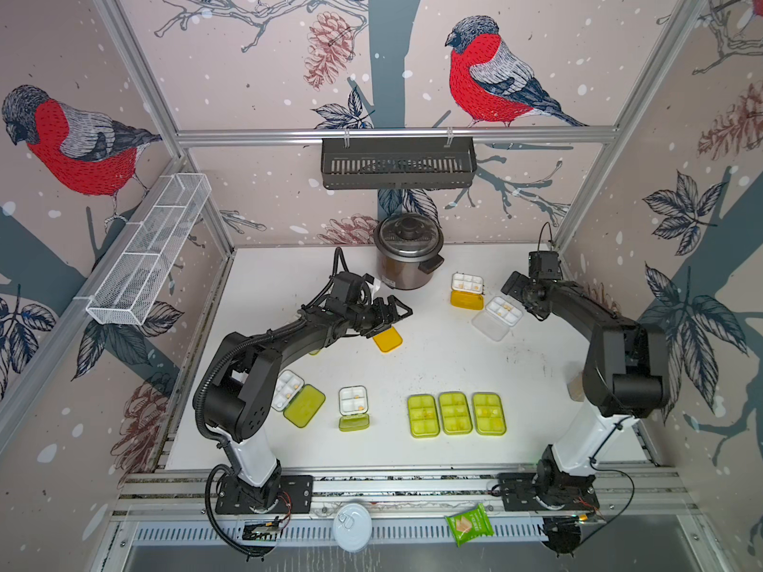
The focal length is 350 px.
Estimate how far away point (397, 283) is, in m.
1.06
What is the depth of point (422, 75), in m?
0.87
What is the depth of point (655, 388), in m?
0.50
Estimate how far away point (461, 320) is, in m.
1.05
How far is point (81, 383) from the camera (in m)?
0.66
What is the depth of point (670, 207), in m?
0.75
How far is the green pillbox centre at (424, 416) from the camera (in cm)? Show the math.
Physical span ≈ 10.4 cm
Edge pixels: (424, 394), (424, 439)
Apparent span = 439 − 394 = 45 px
Depth = focal length × physical span ÷ apparent span = 350 × 10.4 ÷ 45 = 80.9 cm
